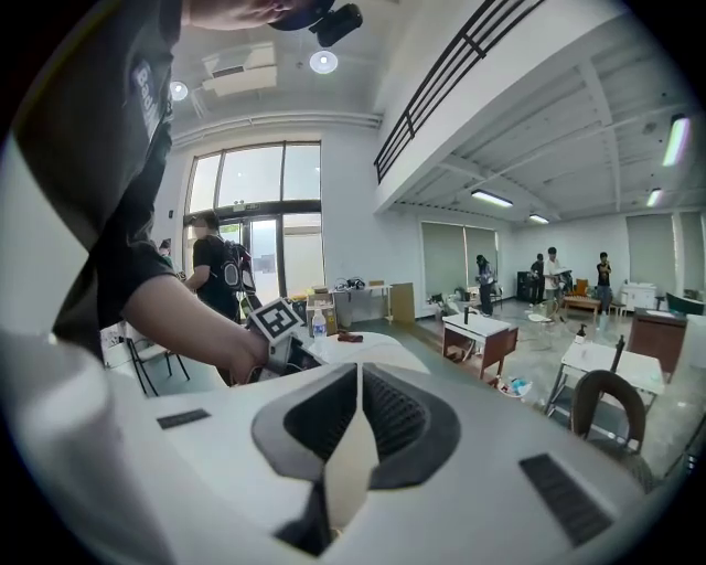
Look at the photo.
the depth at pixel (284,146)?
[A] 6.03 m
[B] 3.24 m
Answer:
B
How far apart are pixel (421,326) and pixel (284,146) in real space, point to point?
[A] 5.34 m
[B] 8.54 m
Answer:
A
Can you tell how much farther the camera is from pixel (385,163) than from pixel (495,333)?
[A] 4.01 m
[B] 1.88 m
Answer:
B
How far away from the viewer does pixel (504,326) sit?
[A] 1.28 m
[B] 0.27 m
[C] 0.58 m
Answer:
A
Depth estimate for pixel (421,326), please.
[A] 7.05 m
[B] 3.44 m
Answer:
B
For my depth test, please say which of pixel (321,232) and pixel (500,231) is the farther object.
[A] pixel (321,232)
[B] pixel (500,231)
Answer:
B
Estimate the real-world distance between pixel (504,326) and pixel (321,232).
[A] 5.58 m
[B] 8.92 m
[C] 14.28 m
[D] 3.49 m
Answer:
D
